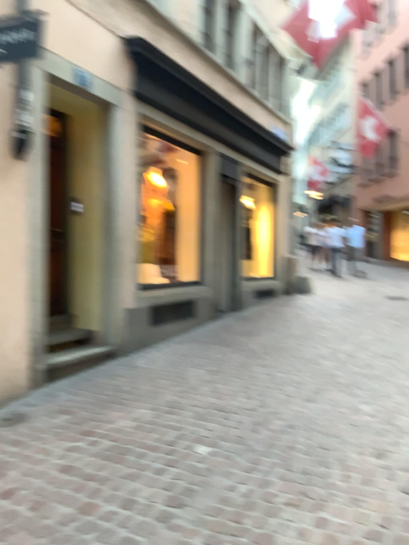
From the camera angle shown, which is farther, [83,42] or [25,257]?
[83,42]

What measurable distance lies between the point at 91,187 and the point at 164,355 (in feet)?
6.40

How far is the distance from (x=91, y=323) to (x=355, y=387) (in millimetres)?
2754

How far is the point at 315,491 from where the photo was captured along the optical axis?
2217mm

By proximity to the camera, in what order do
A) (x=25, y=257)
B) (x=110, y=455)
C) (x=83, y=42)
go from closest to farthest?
(x=110, y=455) < (x=25, y=257) < (x=83, y=42)

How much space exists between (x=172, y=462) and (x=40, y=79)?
11.4ft

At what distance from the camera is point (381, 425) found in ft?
9.64

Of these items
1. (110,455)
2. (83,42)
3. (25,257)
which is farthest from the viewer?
(83,42)

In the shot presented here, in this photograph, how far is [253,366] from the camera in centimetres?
433

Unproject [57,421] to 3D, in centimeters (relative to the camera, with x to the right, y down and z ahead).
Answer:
(-102, 108, 318)

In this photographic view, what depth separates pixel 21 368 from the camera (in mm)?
3902

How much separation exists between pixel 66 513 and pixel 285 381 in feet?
7.22

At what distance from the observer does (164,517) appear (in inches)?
82.0

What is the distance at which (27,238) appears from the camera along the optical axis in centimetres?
397

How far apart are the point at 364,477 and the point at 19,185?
10.9 ft

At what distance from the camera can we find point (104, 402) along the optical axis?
11.5 feet

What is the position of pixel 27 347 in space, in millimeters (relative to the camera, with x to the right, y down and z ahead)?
(-1526, 698, 3969)

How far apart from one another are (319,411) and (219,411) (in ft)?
2.31

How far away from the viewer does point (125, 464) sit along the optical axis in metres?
2.56

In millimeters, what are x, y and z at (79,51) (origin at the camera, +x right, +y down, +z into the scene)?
(-1240, -2142, 4547)

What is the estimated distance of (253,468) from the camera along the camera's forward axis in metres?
2.47

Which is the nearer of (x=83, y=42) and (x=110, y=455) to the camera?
(x=110, y=455)
